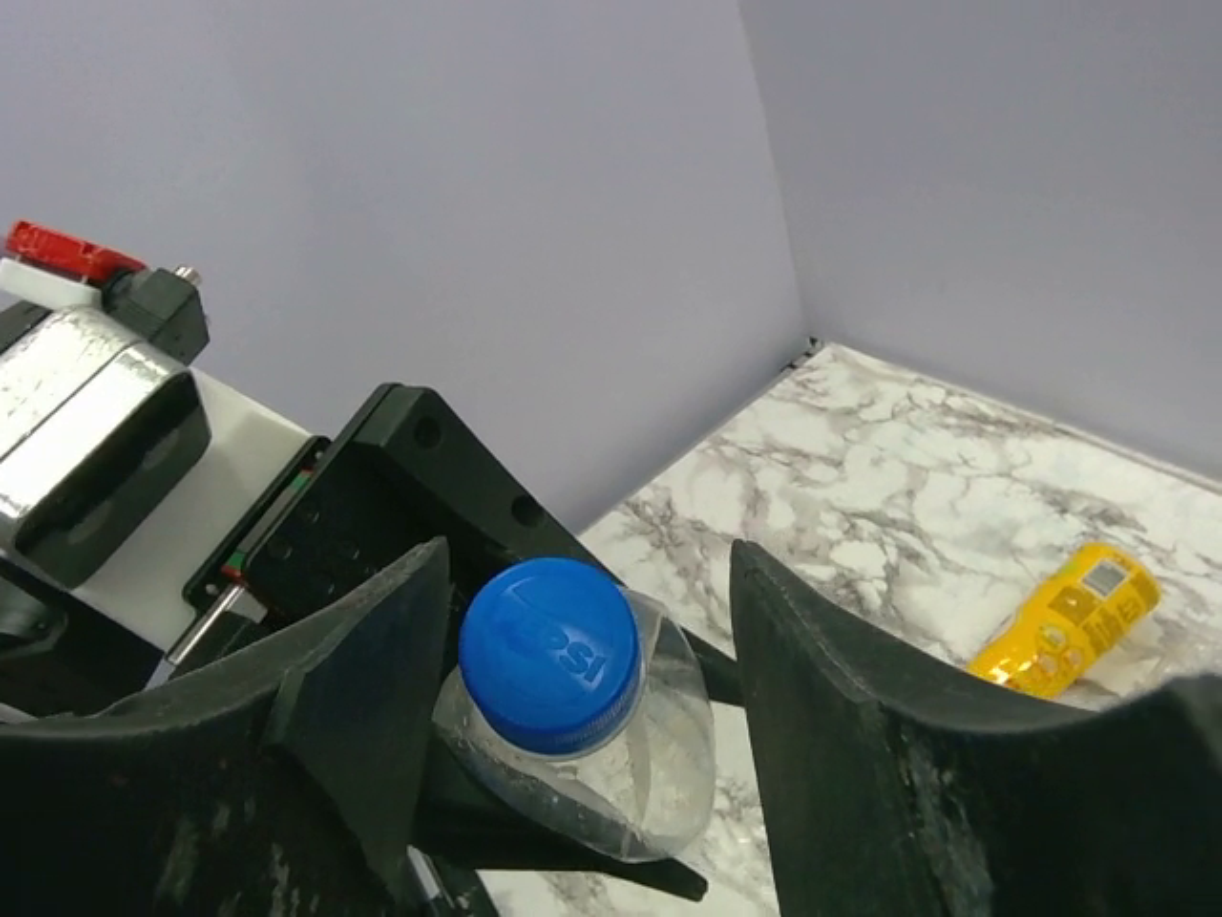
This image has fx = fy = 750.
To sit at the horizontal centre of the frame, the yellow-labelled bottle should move left.
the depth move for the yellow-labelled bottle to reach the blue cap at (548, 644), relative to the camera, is closer
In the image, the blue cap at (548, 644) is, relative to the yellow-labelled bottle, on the left.
